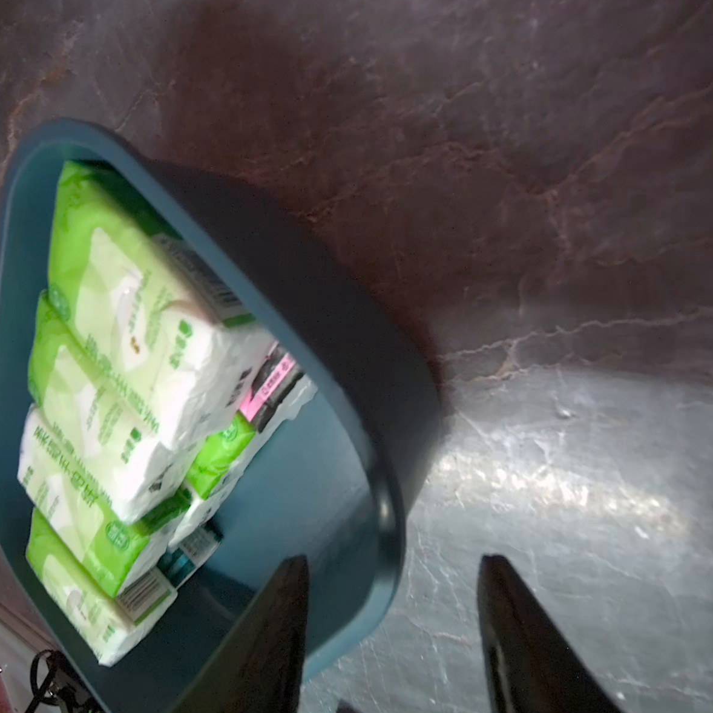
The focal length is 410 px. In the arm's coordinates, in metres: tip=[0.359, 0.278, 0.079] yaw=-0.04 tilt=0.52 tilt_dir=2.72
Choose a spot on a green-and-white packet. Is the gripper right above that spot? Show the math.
Green-and-white packet: pixel (114, 623)
Going straight down, the gripper lands at: (389, 581)
Gap right in the picture ≈ -0.142 m
Gap up in the picture ≈ -0.088 m
Picture right, in the arm's axes = (cos(yaw), sin(yaw)) = (cos(-0.04), sin(-0.04)) = (0.999, -0.040)
Picture up, in the arm's axes = (-sin(yaw), cos(yaw)) = (0.040, 0.999)
Move = gap right * picture right + gap up * picture up = -0.142 * (0.999, -0.040) + (-0.088) * (0.040, 0.999) = (-0.145, -0.082) m
New position = tip + move = (0.359, 0.278) + (-0.145, -0.082) = (0.214, 0.196) m
Distance to move = sqrt((-0.145)^2 + (-0.082)^2) = 0.167 m
Lined up (within 0.02 m)? 0.167 >= 0.02, so no
